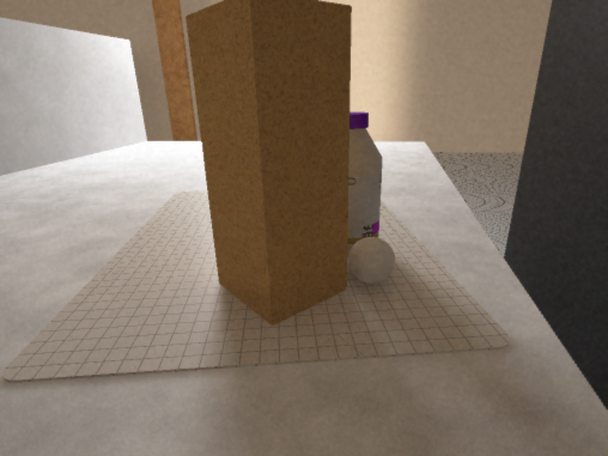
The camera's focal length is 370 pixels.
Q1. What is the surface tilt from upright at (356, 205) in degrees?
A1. 0 degrees

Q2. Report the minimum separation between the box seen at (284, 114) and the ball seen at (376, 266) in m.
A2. 0.008 m

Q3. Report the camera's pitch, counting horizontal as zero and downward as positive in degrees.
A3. 21 degrees

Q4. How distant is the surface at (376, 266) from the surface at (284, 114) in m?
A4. 0.143 m

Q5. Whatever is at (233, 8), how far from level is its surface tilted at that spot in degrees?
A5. 90 degrees

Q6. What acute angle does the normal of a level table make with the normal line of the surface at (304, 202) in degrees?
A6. 90 degrees

